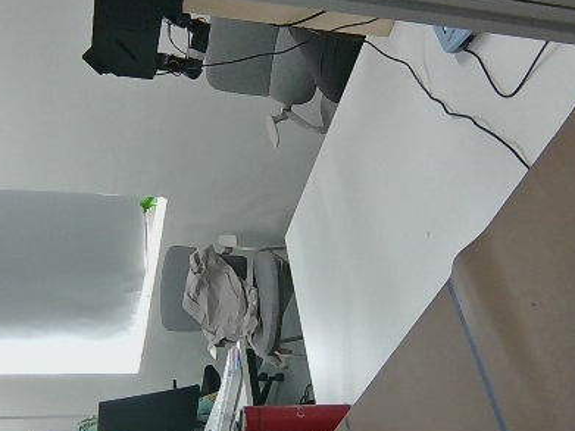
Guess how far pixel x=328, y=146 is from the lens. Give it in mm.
Maybe 1584 mm.

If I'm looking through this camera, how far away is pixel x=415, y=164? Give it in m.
About 1.178 m.

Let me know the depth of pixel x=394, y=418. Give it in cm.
Its depth is about 98.0 cm.

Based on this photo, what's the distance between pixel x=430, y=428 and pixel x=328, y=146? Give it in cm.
Just about 82.8 cm.

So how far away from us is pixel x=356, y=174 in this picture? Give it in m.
That's 1.423 m.

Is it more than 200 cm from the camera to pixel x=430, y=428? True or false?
False

